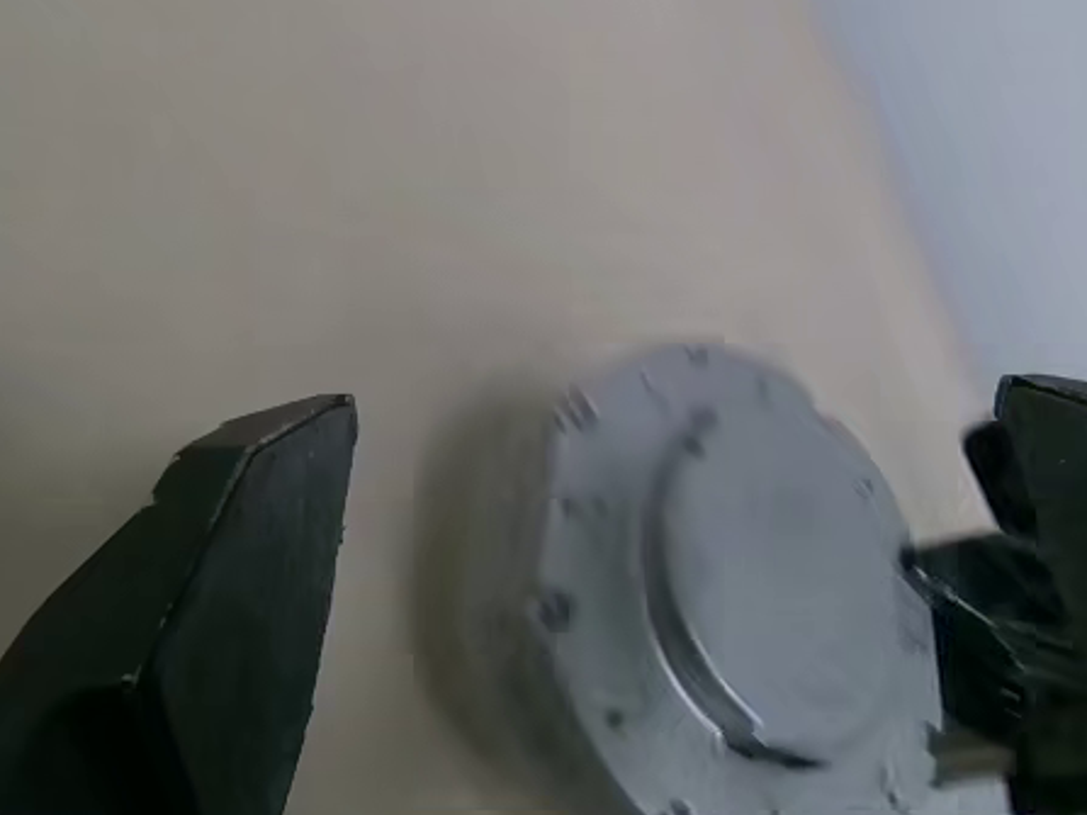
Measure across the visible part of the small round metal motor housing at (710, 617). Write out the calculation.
Actual size: about 8.9 cm
Opposite edges: (530, 445), (909, 806)
Apparent size = sqrt((909 - 530)^2 + (806 - 445)^2) = 523 px
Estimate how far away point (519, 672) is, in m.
0.147
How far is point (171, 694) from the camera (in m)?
0.060
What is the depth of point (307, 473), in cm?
9.0
